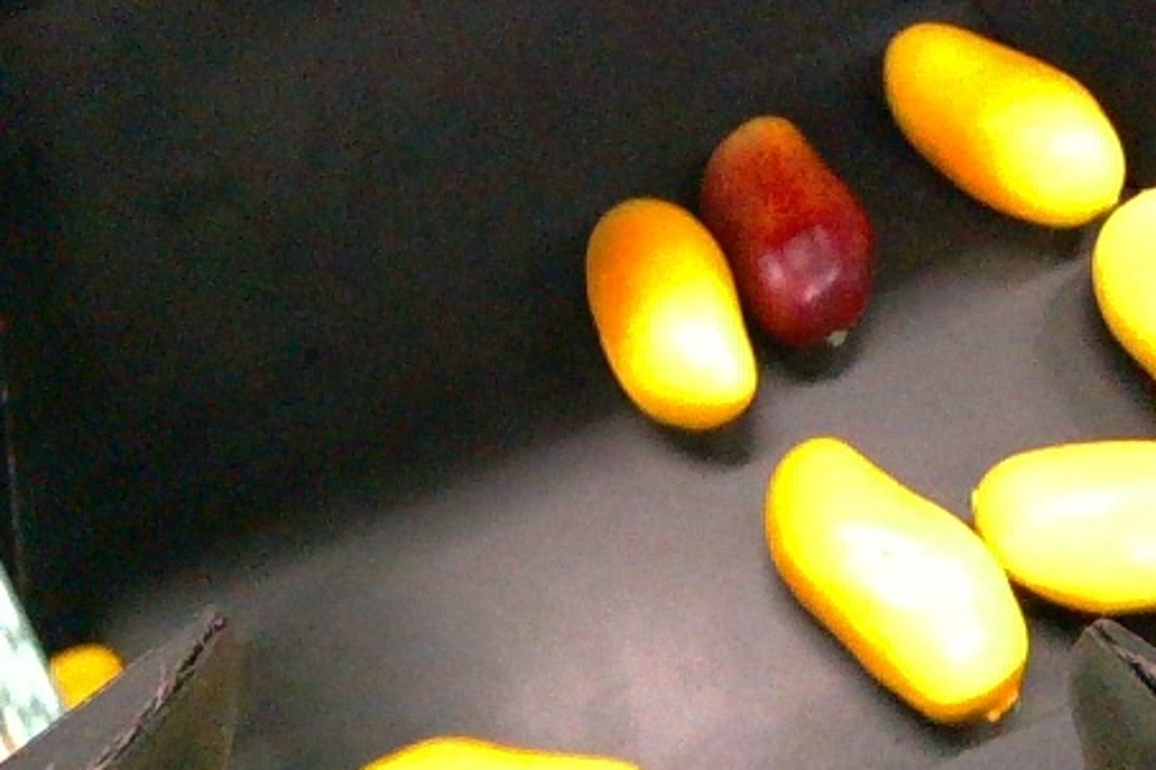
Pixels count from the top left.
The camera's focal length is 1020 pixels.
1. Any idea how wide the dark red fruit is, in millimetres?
61 mm
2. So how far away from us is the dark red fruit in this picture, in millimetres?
431 mm
